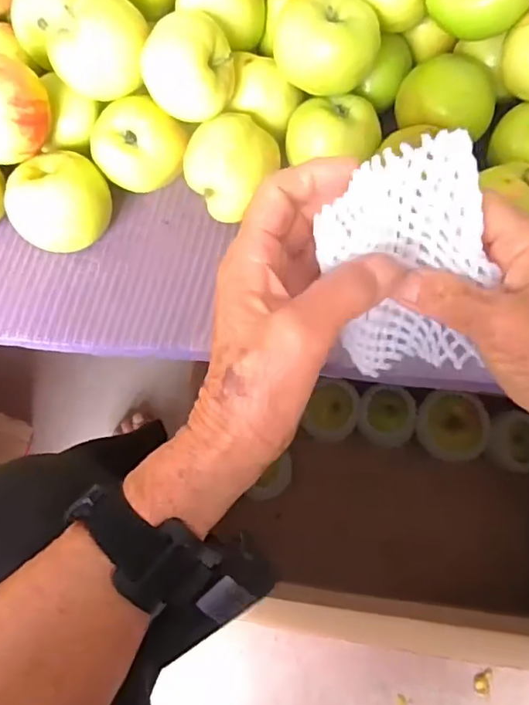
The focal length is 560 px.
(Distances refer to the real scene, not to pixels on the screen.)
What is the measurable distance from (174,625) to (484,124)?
35.7cm

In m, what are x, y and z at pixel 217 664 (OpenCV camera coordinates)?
(-0.056, 0.373, 0.670)

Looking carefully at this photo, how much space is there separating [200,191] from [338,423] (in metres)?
0.431

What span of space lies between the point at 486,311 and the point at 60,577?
0.678 feet

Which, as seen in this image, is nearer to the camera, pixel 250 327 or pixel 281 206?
pixel 250 327

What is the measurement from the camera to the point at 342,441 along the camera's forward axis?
746 millimetres

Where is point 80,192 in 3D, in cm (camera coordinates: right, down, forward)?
(-11.6, -10.1, 34.8)

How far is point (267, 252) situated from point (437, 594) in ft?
2.238

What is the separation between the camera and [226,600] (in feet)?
0.876

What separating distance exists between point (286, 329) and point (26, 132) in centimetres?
24.6

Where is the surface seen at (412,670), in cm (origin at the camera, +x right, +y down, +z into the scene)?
(17.5, 37.6, 66.2)

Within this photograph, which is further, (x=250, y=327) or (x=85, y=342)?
(x=85, y=342)

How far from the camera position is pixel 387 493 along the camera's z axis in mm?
765

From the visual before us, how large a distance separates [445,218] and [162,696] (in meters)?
0.641

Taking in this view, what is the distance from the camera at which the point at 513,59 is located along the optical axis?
0.339 meters

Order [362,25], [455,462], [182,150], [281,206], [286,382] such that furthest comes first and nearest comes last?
[455,462]
[182,150]
[362,25]
[281,206]
[286,382]

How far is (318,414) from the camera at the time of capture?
71.7 centimetres

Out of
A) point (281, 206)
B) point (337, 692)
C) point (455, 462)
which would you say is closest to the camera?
point (281, 206)

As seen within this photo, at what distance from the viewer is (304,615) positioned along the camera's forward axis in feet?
2.273

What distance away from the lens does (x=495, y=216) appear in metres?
0.241

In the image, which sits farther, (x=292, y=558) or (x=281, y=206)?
(x=292, y=558)

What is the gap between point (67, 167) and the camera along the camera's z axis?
355 mm

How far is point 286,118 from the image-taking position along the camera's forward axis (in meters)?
0.379
